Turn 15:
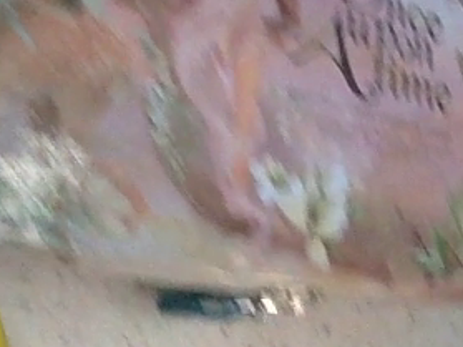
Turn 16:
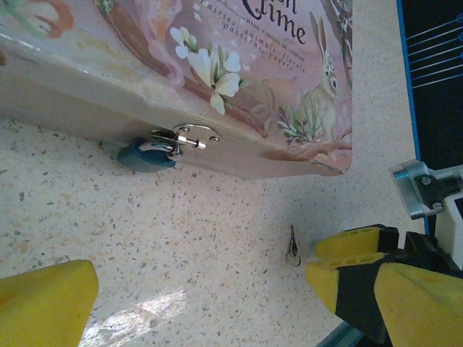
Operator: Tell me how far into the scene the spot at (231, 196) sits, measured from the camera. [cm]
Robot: 23.1 centimetres.
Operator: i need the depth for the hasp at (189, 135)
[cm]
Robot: 12.1 centimetres.
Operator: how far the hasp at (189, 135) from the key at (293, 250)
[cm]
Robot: 19.8 centimetres.
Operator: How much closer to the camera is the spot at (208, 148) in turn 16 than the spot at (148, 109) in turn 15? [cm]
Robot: 2.6 centimetres.
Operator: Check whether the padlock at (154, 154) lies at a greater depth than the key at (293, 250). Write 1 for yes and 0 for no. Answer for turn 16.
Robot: 0
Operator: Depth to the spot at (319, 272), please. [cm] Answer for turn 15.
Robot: 19.6 centimetres.
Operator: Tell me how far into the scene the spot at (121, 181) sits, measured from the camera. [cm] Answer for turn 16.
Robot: 17.2 centimetres.
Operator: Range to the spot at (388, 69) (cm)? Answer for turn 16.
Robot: 50.7 centimetres.
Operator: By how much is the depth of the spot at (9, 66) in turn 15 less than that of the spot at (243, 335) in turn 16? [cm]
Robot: 6.9 centimetres.
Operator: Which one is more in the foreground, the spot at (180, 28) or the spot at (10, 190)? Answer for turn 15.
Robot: The spot at (10, 190).
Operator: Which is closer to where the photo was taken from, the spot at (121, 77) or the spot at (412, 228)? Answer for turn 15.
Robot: The spot at (121, 77).
